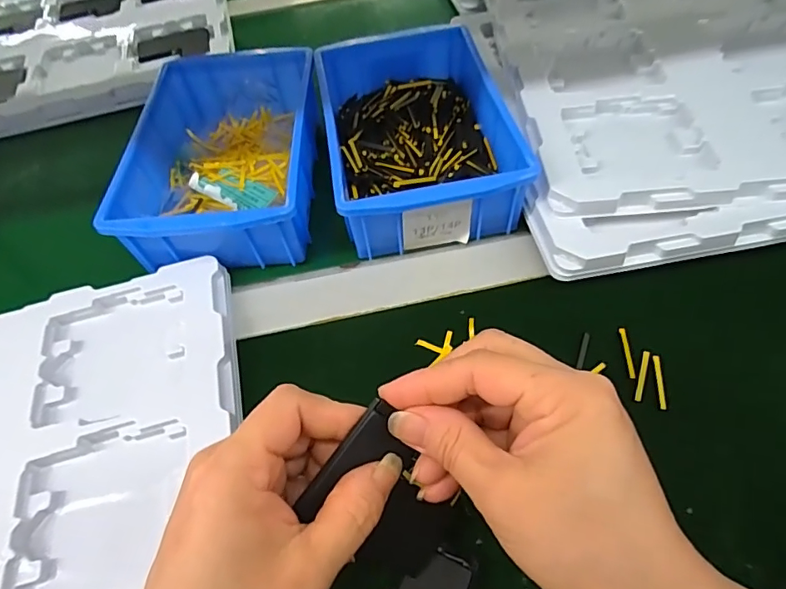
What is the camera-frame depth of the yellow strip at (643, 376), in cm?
29.4
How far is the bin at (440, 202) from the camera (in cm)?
39.1
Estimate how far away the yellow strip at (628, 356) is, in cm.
30.3
